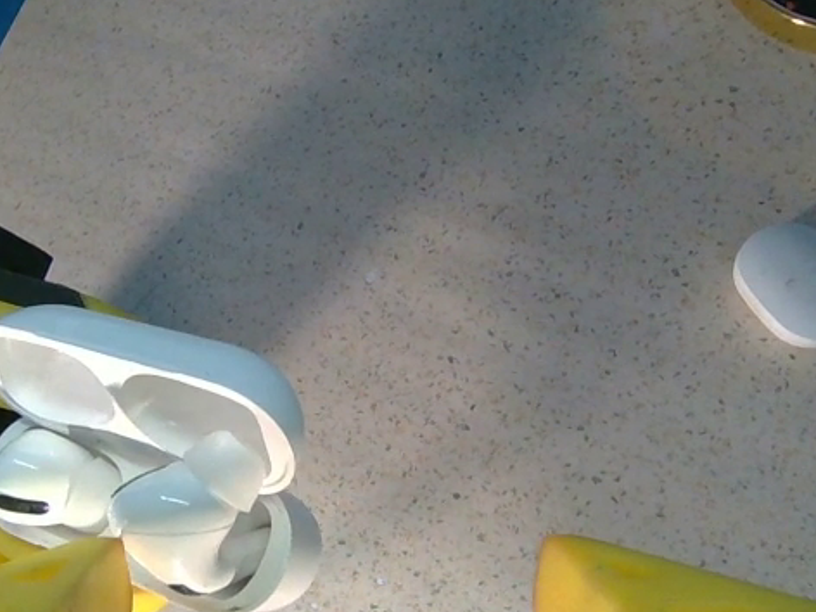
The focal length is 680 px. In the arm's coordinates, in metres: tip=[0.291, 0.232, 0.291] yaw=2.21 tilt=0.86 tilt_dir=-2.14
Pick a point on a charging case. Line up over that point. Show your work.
Charging case: at (132, 389)
Going straight down, the gripper lands at: (545, 552)
Error right in the image ≈ -0.029 m
Error up in the image ≈ 0.026 m
Image right, in the arm's axes = (cos(yaw), sin(yaw)) = (cos(2.21), sin(2.21)) = (-0.597, 0.803)
Image up, in the arm's axes = (-sin(yaw), cos(yaw)) = (-0.803, -0.597)
Move = error right × image right + error up × image up = -0.029 × (-0.597, 0.803) + 0.026 × (-0.803, -0.597) = (-0.004, -0.039) m
New position = tip + move = (0.291, 0.232) + (-0.004, -0.039) = (0.287, 0.193) m
Length of the move = √((-0.004)² + (-0.039)²) = 0.039 m
Lined up to begin with (within 0.02 m)? 0.039 ≥ 0.02, so no
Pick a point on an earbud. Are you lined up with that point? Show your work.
Earbud: at (44, 481)
Going straight down, the gripper lands at: (545, 552)
Error right in the image ≈ -0.046 m
Error up in the image ≈ 0.013 m
Image right, in the arm's axes = (cos(yaw), sin(yaw)) = (cos(2.21), sin(2.21)) = (-0.597, 0.803)
Image up, in the arm's axes = (-sin(yaw), cos(yaw)) = (-0.803, -0.597)
Move = error right × image right + error up × image up = -0.046 × (-0.597, 0.803) + 0.013 × (-0.803, -0.597) = (0.017, -0.045) m
New position = tip + move = (0.291, 0.232) + (0.017, -0.045) = (0.308, 0.187) m
Length of the move = √(0.017² + (-0.045)²) = 0.048 m
Lined up (within 0.02 m)? 0.048 ≥ 0.02, so no
